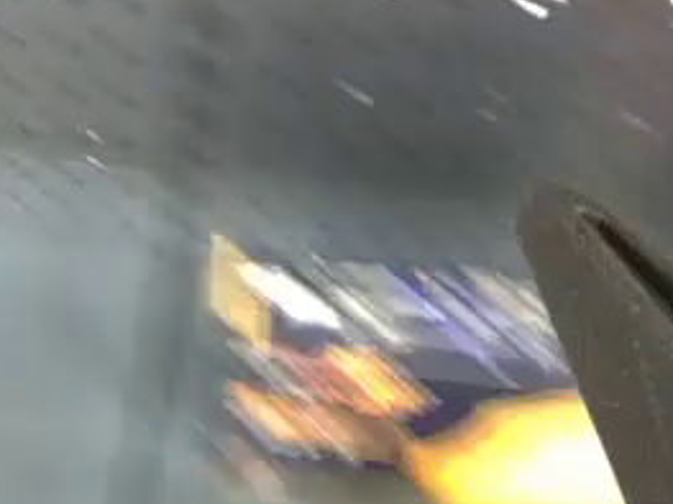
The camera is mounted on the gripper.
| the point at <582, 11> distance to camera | 43.2 centimeters |
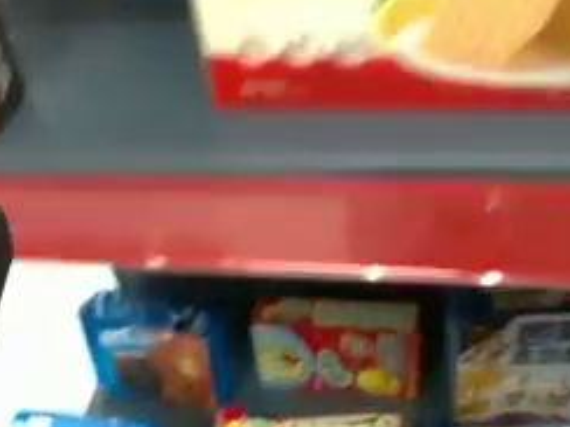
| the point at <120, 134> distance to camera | 35.9 centimeters |
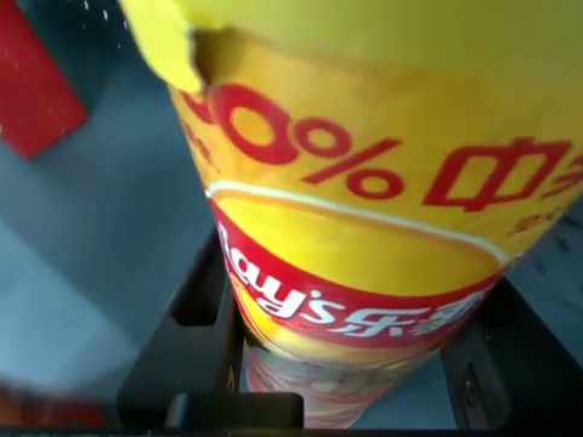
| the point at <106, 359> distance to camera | 23.2 centimeters |
